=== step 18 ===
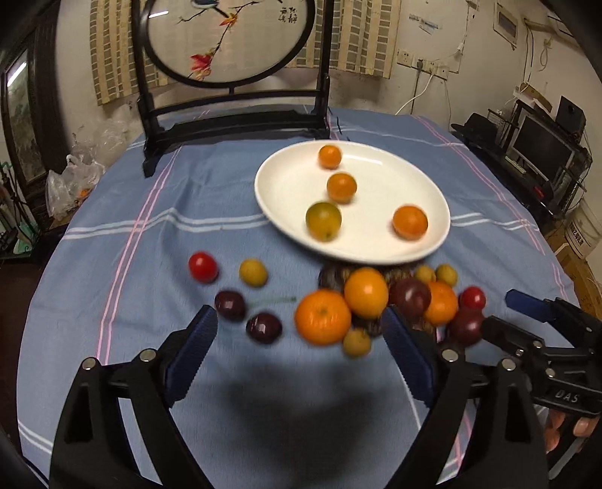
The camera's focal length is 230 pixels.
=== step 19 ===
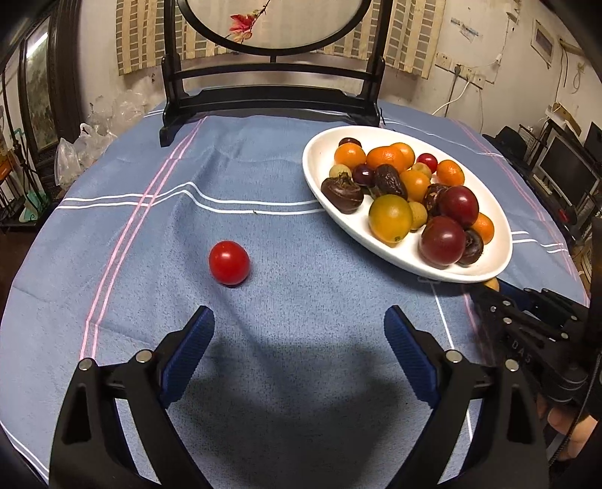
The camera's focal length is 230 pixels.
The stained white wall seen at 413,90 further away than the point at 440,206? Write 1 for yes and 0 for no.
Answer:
1
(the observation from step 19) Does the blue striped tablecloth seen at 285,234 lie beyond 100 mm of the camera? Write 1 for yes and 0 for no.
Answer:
1
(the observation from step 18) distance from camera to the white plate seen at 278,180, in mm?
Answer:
304 mm.
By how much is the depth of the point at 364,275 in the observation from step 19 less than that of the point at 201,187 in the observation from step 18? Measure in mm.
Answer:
139 mm.
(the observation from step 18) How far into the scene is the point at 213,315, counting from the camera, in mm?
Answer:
107 mm.
